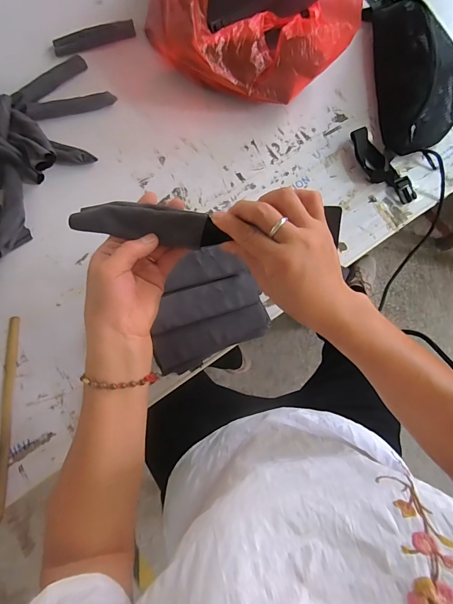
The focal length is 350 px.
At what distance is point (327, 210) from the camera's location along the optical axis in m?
0.322

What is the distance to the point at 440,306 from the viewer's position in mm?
1340

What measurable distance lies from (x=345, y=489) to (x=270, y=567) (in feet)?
0.246

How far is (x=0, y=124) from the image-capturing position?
54.9 cm

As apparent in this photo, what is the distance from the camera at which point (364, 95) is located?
0.594 meters

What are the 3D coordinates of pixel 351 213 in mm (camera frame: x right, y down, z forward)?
(203, -145, 561)

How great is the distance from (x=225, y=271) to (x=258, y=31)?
37.4 cm

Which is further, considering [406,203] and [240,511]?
[406,203]

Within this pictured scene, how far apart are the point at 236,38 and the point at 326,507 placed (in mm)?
602

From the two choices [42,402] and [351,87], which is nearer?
[42,402]

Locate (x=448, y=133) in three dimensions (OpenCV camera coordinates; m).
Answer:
(0.383, -0.291, 0.586)

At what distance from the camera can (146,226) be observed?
342mm

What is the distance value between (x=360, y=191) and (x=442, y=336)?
102.7 centimetres

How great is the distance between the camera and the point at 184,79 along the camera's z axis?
0.587 m

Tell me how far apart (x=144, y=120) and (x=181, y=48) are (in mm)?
125

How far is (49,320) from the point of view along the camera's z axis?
1.716 feet

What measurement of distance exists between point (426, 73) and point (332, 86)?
0.150m

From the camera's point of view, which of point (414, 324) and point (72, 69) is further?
point (414, 324)

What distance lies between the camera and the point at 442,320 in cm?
133.2

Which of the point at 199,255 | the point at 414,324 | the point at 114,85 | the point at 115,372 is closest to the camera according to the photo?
the point at 115,372

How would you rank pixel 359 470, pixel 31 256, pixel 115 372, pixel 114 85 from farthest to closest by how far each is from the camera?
pixel 114 85, pixel 31 256, pixel 115 372, pixel 359 470

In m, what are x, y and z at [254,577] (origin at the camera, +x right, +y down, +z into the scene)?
(0.017, 0.167, 0.224)

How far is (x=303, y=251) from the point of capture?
277 millimetres
